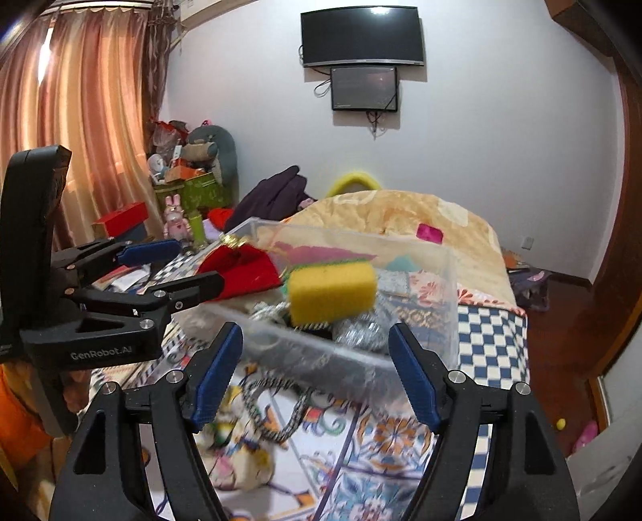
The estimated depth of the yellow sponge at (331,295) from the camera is 0.170 m.
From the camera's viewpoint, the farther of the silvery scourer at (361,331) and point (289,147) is point (289,147).
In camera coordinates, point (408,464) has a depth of 0.128 m.
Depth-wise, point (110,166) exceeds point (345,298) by 1.045 m.
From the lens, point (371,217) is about 0.767 m away.
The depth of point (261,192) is 0.967 m.
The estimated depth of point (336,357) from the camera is 0.146 m.
